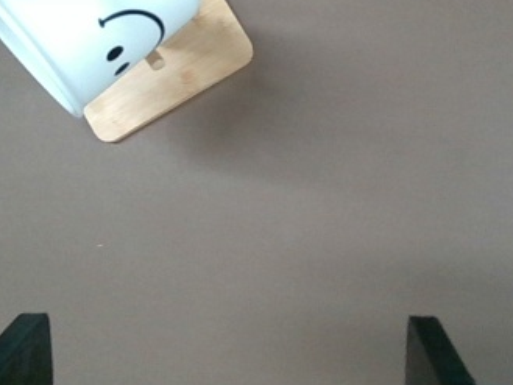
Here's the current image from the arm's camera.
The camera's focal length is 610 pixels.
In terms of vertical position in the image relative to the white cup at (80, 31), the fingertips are further down.
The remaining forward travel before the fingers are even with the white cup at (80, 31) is 10.4cm.
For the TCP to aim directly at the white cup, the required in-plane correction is 7.0cm left and 9.2cm up.
